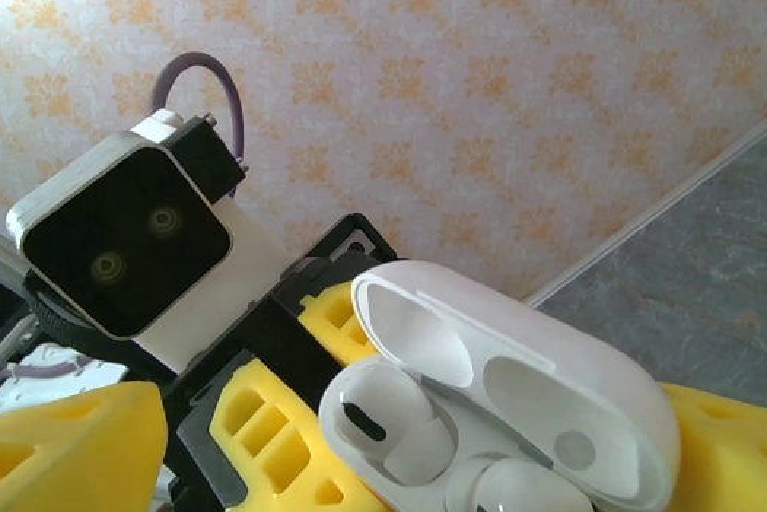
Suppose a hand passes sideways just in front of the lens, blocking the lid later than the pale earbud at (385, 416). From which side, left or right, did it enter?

Left

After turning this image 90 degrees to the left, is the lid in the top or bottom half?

Top

